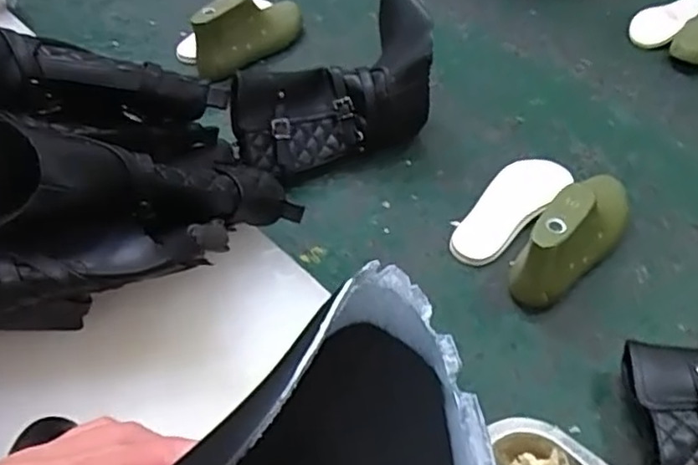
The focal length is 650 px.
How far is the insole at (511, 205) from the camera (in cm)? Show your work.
Opposite edges: (553, 161), (456, 259)
Physical size ≈ 13.6 cm
Apparent size = √((553 − 456)² + (259 − 161)²) = 138 px
Depth = focal length × physical size / apparent size = 650 × 13.6 / 138 = 64.1 cm
